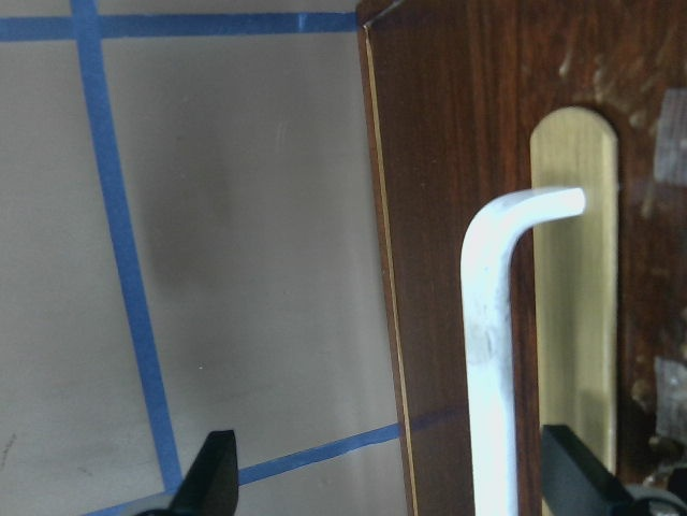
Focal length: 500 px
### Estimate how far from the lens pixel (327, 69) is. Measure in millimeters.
262

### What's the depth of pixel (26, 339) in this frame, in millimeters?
235

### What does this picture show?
It shows a close-up of a dark brown wooden door or panel with a white bent handle, next to a grey surface marked with blue lines.

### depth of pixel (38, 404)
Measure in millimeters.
242

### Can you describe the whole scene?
On the right is a dark brown wooden panel with a white bent handle in front of a long, rounded gold-coloured plate, and there are pale smudges and patches on the wood. On the left is a plain grey surface crossed by blue lines that look like tape. Dark gripper fingers poke in at the bottom edge.

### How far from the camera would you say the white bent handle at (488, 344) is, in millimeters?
132

